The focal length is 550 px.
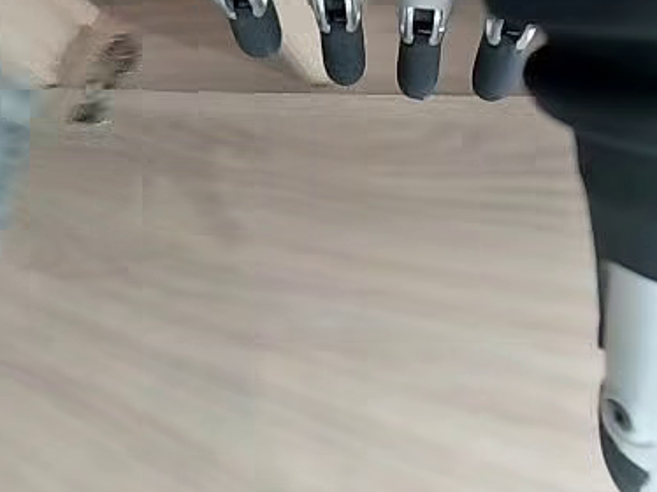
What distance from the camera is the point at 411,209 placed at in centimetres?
37.1

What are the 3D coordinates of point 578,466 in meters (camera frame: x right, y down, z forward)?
(0.135, 0.119, 0.287)

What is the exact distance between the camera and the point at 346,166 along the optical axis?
0.405 m

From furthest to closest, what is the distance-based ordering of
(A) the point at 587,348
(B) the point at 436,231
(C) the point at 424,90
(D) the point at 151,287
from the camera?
(D) the point at 151,287
(B) the point at 436,231
(A) the point at 587,348
(C) the point at 424,90

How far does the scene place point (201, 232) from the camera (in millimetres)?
462

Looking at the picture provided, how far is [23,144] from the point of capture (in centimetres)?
61.7

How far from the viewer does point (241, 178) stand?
45.2 centimetres

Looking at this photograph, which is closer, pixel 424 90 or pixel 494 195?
pixel 424 90

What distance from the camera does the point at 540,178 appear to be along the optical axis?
0.331 meters

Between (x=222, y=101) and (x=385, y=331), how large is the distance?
254 millimetres

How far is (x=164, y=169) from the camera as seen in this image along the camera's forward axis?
500 millimetres

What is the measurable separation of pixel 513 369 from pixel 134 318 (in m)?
0.315

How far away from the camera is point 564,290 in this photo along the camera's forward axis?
30.9 cm

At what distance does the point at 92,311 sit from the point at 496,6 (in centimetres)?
50.4

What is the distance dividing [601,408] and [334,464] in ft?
0.977

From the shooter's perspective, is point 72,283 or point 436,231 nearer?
point 436,231

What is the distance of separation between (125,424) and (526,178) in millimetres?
361

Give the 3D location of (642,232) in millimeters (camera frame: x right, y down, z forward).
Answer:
(37, -2, 62)

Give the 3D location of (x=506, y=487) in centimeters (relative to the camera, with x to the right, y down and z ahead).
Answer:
(10.1, 13.6, 30.4)

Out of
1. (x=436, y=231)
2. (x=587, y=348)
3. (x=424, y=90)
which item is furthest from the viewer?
(x=436, y=231)

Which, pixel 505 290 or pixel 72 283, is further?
pixel 72 283

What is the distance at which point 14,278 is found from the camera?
22.66 inches

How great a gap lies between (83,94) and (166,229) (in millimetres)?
202
